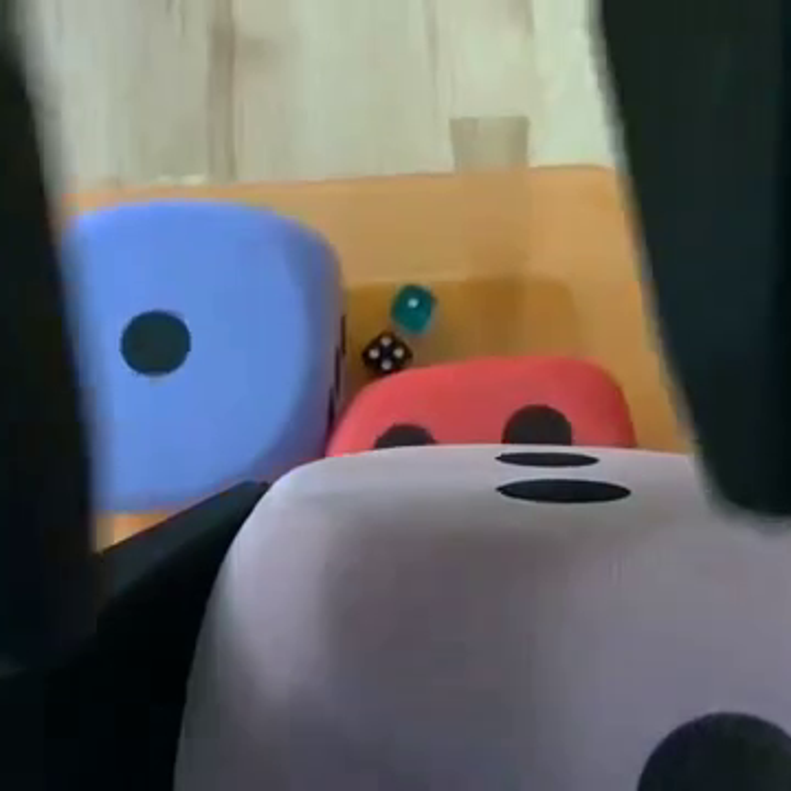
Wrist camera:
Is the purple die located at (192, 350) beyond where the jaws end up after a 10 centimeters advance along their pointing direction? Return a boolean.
False
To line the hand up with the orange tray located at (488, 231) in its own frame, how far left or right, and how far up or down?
0.4 centimeters left / 2.1 centimeters up.
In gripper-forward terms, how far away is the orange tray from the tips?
20.2 centimeters.
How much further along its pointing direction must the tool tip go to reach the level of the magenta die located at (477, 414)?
8.2 centimeters.
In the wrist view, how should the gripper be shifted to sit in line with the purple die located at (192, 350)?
8.4 centimeters left / 0.4 centimeters up.
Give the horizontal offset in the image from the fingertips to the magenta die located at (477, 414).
0.9 centimeters left.
